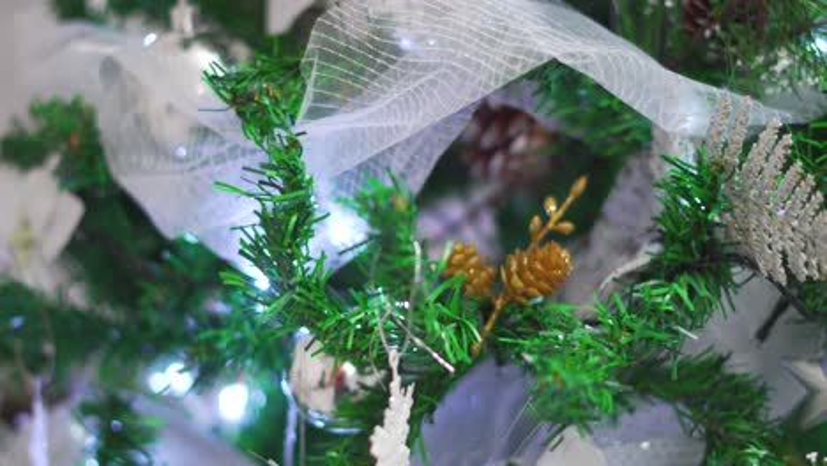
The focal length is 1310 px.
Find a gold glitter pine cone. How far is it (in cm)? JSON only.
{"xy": [536, 272], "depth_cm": 64.8}
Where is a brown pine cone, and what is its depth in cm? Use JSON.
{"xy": [506, 145], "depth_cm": 94.8}
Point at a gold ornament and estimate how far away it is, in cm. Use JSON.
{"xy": [522, 263], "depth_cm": 65.3}
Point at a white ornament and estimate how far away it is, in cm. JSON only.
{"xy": [322, 380], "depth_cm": 69.0}
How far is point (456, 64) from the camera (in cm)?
63.8
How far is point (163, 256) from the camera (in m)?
0.949
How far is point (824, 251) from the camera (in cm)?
60.3
